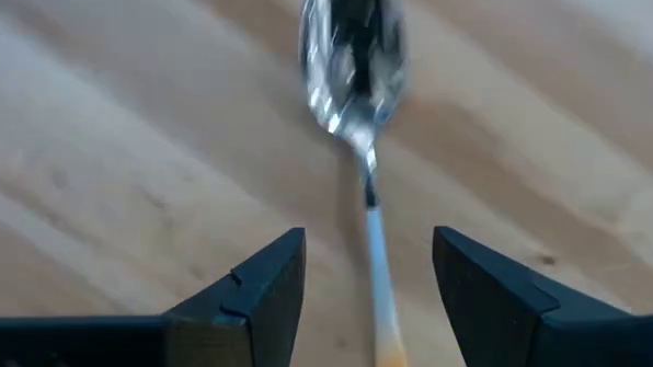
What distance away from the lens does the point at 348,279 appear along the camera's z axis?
128 mm

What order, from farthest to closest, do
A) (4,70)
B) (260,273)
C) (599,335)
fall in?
(4,70) > (260,273) > (599,335)

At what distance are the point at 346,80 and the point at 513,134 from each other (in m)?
0.07

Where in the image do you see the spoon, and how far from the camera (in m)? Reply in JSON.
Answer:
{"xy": [355, 48], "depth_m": 0.114}

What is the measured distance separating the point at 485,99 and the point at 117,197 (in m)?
0.14

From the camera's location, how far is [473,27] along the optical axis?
0.410 feet

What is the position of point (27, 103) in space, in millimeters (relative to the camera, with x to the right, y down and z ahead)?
(-102, -27, 124)

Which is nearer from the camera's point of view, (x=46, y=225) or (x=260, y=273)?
(x=260, y=273)

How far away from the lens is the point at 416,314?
0.13 metres

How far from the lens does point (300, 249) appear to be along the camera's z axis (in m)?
0.09

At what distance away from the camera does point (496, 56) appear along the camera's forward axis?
12.5cm

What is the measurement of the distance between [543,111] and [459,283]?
0.264ft

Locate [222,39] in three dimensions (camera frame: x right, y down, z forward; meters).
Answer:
(-0.036, -0.050, 0.124)

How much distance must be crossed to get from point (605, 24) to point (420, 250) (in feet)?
0.35

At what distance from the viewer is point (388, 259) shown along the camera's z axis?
128mm

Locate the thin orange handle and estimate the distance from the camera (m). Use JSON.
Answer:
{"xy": [379, 312], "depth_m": 0.129}

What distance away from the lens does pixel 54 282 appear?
0.415 feet

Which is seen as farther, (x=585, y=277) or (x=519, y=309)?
(x=585, y=277)

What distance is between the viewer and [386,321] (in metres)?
0.13
